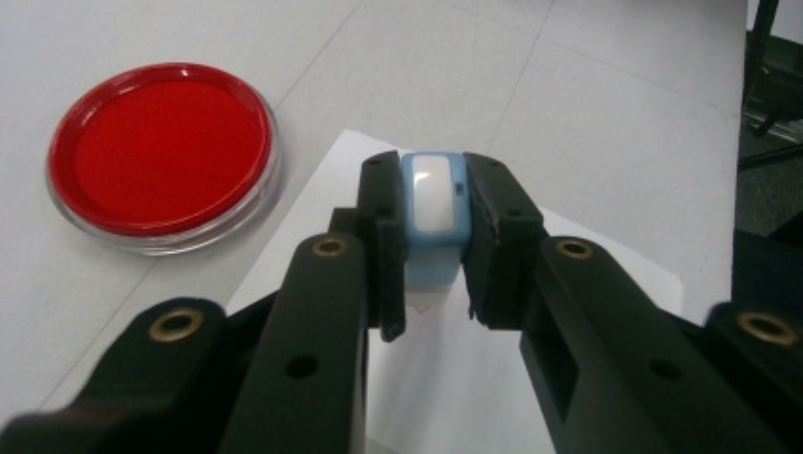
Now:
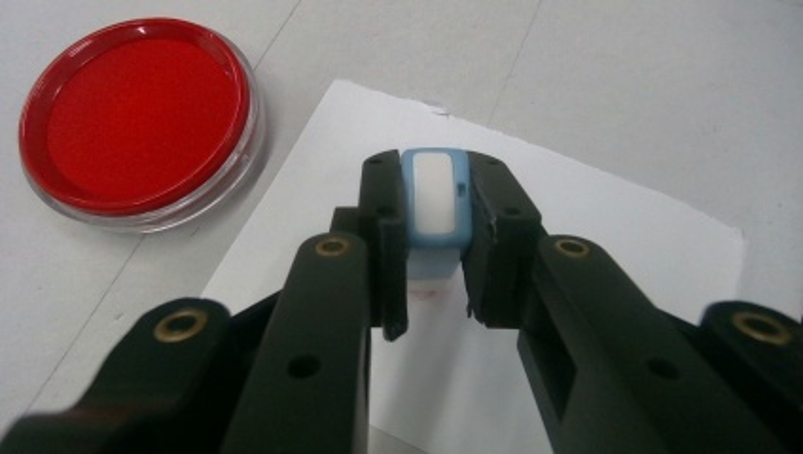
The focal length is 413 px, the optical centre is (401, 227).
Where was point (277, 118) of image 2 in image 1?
[292, 158]
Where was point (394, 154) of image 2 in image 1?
on the gripper
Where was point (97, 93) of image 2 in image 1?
[127, 124]
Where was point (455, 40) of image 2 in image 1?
[448, 106]
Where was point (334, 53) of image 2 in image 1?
[344, 108]
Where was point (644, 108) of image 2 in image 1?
[602, 173]
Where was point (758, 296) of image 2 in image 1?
hidden
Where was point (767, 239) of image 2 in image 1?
[699, 284]
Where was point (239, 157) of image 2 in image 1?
[259, 191]
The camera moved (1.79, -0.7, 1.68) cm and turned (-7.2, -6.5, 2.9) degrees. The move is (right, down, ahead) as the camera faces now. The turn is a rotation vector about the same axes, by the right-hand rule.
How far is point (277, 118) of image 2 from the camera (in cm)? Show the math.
In image 1: (292, 158)
Lens distortion: small
With the camera's turn undone = (292, 158) rotated by (7.2, 6.5, -2.9) degrees = (334, 110)
Parallax in x = 334 - 277 = 57 px
Pixels from centre = 334 - 401 = -67 px
Depth = (focal length * move right - pixels from centre * move ahead) / parallax = (413 * 1.79 - (-67) * 1.68) / 57 = (739.27 - (-112.56)) / 57 = 851.83 / 57 = 14.9 cm
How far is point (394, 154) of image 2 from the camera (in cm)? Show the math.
In image 1: it moves with the camera, so can't triangulate
Depth ≈ 11.4 cm
